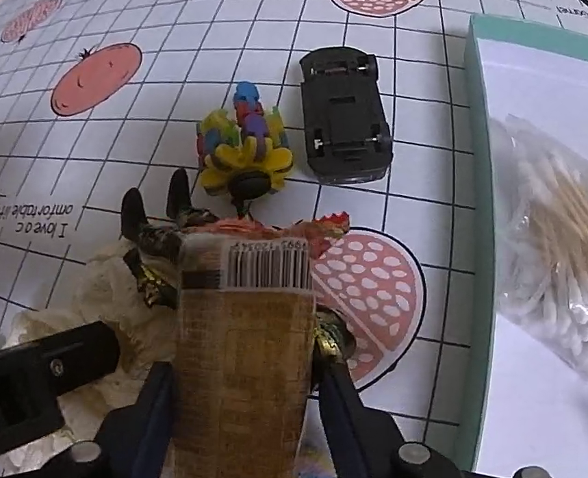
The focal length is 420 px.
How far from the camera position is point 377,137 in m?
0.159

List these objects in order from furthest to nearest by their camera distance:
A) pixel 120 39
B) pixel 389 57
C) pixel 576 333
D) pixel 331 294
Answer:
pixel 120 39 > pixel 389 57 > pixel 331 294 > pixel 576 333

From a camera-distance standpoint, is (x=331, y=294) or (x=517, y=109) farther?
(x=517, y=109)

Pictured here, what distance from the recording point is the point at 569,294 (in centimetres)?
11.8

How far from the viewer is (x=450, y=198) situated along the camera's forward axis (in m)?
0.172

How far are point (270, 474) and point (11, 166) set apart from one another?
0.239 m

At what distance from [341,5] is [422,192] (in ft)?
0.471

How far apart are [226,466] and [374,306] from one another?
0.271 feet

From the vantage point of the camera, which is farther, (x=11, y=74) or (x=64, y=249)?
(x=11, y=74)

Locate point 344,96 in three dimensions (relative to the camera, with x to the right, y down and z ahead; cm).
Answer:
(2.2, -5.9, 16.9)

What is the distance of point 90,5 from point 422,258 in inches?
13.07

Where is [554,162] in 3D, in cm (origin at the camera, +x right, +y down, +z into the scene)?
(10.2, -3.0, 13.9)

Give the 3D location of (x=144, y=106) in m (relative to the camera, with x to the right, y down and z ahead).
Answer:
(-0.083, -0.077, 0.221)

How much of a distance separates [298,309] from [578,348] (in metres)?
0.105

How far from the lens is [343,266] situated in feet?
0.542

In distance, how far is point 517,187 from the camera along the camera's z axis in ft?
0.453

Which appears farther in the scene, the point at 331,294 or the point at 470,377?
the point at 331,294

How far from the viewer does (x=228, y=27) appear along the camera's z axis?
0.791ft

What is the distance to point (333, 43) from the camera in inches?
8.71

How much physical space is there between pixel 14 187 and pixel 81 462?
20.9 centimetres

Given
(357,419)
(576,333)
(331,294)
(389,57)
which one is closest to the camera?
(357,419)

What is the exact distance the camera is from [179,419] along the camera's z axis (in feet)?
0.327

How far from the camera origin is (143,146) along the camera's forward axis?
0.208 metres
